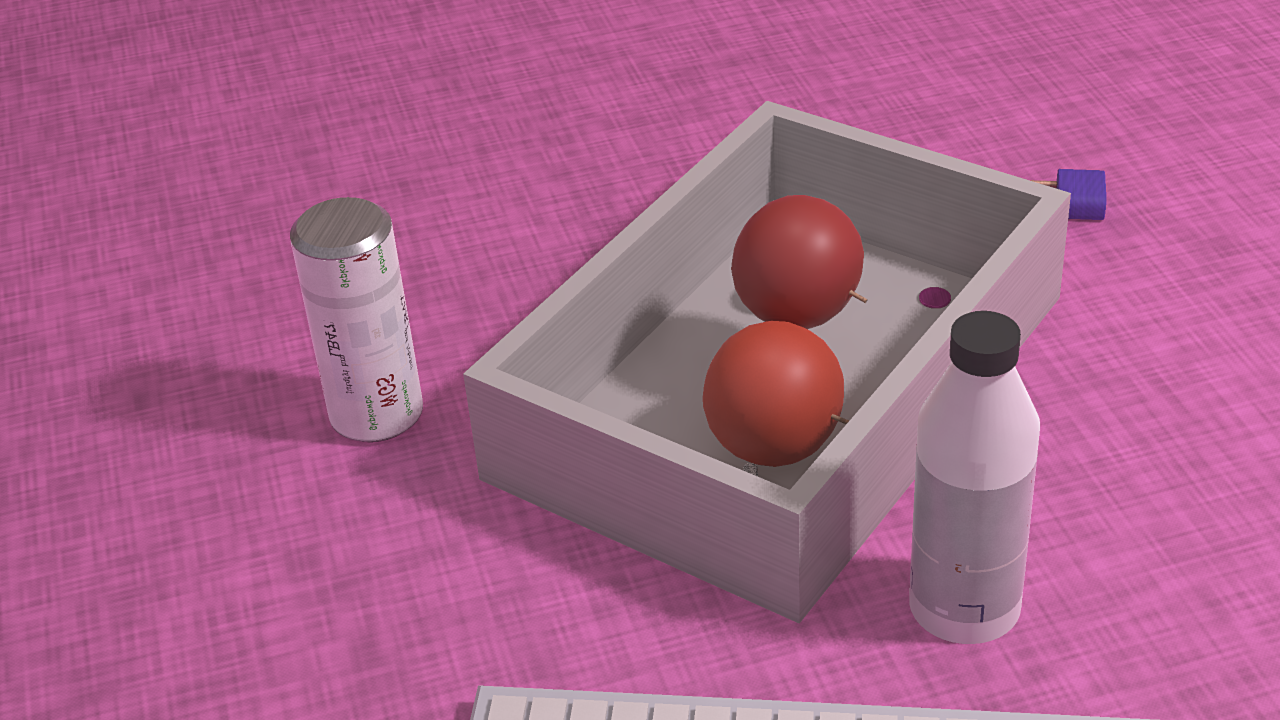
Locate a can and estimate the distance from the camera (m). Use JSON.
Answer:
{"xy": [358, 318], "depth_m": 0.988}

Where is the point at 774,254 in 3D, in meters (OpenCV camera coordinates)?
(0.070, -0.055, 0.986)

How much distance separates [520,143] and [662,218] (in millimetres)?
233

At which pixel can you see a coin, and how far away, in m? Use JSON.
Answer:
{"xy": [934, 297], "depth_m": 1.111}

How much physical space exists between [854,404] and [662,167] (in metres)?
0.268

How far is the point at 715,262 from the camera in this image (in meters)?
1.144

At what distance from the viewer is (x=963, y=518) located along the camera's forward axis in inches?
33.82

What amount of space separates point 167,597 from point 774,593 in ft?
1.018

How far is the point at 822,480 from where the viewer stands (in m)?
0.896

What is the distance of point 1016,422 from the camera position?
83.4 centimetres

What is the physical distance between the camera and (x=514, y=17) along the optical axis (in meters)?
1.405

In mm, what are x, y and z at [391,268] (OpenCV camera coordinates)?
(-130, -48, 988)

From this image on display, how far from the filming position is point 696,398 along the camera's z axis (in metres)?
1.057

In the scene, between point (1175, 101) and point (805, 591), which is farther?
point (1175, 101)

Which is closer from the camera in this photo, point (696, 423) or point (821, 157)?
point (696, 423)

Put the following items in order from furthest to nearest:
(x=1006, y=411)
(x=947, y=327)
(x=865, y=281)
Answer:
(x=865, y=281)
(x=947, y=327)
(x=1006, y=411)

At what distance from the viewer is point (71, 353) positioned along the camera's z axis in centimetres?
112.5

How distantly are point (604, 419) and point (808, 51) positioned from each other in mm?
494

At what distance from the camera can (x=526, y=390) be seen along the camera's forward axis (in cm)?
95.9
